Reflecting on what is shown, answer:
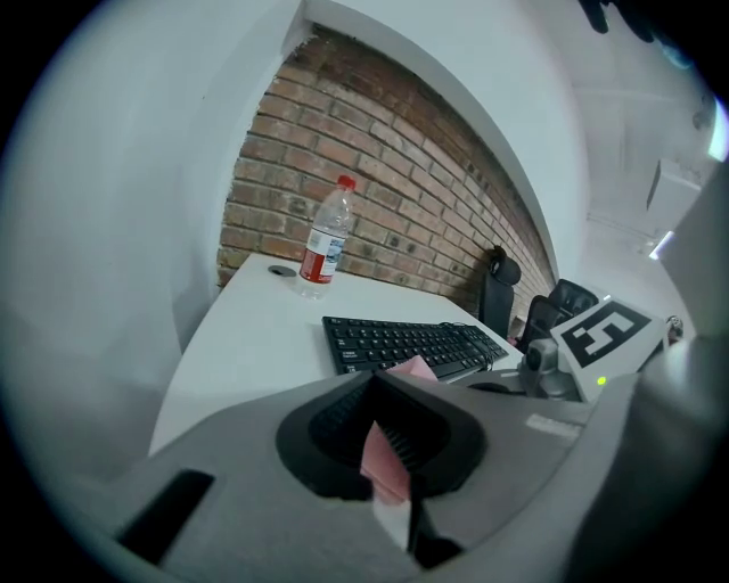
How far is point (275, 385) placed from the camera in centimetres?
13.8

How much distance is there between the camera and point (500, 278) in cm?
73.7

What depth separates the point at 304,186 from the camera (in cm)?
39.7

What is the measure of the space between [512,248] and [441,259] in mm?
677

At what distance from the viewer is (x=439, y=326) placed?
0.347 m

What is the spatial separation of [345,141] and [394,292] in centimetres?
47.2

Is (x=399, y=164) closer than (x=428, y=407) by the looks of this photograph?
No

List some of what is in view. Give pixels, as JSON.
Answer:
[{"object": "cloth", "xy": [390, 454]}]

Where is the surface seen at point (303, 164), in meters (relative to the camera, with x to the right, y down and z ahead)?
(-0.169, -0.322, 0.371)

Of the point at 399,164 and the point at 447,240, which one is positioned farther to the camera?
the point at 447,240

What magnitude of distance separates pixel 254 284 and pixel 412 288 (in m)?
0.576

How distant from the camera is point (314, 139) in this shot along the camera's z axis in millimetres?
351

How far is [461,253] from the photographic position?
732 mm

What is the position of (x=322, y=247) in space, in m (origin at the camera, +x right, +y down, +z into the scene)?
(-0.078, -0.070, 0.280)

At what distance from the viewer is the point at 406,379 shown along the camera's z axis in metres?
0.092

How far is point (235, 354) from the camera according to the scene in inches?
5.77

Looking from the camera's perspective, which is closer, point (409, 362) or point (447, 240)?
point (409, 362)

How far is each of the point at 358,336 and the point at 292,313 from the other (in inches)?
4.47
